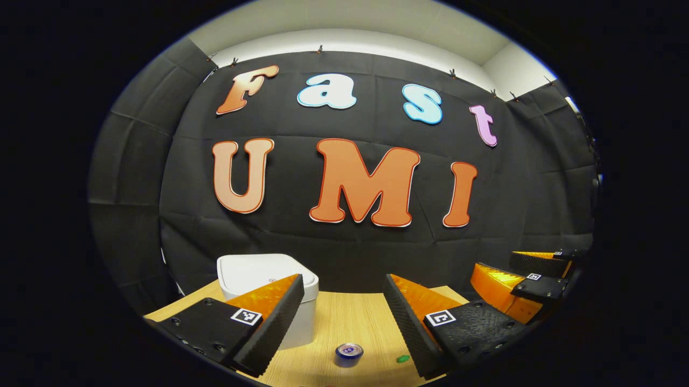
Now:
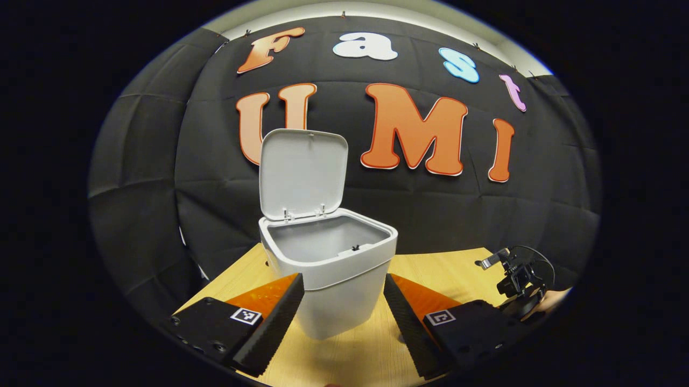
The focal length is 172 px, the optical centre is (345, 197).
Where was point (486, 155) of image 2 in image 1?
[441, 202]
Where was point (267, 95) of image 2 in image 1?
[236, 145]
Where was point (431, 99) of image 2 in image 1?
[381, 151]
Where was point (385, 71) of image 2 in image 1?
[340, 122]
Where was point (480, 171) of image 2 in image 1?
[434, 219]
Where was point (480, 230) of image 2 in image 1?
[437, 274]
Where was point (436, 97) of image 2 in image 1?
[387, 148]
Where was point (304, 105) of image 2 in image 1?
[263, 161]
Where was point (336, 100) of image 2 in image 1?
[292, 155]
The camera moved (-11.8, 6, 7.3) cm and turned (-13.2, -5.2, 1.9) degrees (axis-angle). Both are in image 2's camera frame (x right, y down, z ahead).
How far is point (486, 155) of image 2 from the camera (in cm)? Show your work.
In image 1: (441, 202)
Lens distortion: too large to triangulate
Estimated depth ≈ 47.7 cm
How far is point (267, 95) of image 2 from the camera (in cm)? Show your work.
In image 1: (236, 145)
Lens distortion: too large to triangulate
Estimated depth ≈ 47.1 cm
